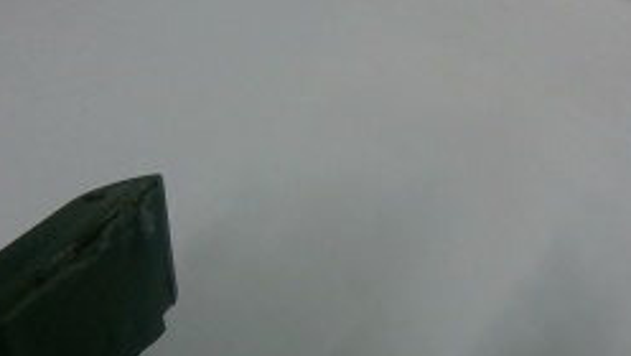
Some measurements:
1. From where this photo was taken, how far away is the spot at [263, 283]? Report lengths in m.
Maybe 0.15 metres.
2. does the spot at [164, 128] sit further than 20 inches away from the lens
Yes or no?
No.
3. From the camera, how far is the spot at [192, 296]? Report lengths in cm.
It's 15 centimetres away.
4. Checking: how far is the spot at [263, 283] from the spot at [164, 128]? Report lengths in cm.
6 centimetres
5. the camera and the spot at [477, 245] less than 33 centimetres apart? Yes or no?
Yes.
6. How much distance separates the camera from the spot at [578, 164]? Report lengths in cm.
I'd say 16 centimetres.
